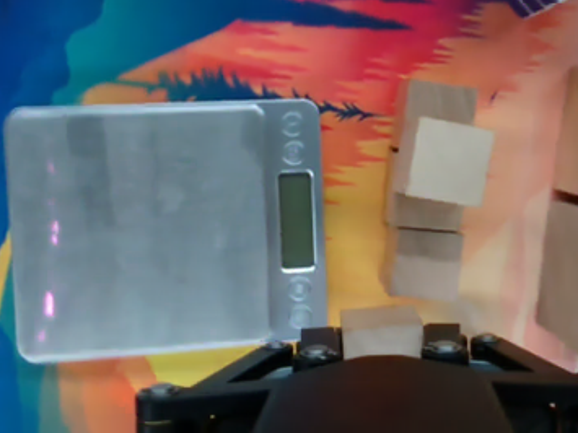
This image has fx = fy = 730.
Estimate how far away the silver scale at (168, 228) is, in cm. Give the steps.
Real size ≈ 12.5 cm
Edges: (12, 236), (321, 222)
Size in pixels = √((321 − 12)² + (236 − 222)²) = 309 px
Depth = focal length × real size / size in pixels = 730 × 12.5 / 309 = 29.5 cm
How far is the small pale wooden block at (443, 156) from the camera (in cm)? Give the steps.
Real size ≈ 3.0 cm
Edges: (435, 199), (450, 123)
Size in pixels = √((450 − 435)² + (199 − 123)²) = 77 px
Depth = focal length × real size / size in pixels = 730 × 3.0 / 77 = 28.4 cm
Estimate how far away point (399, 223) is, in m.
0.31
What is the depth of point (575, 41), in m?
0.35
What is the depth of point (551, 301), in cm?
33.6
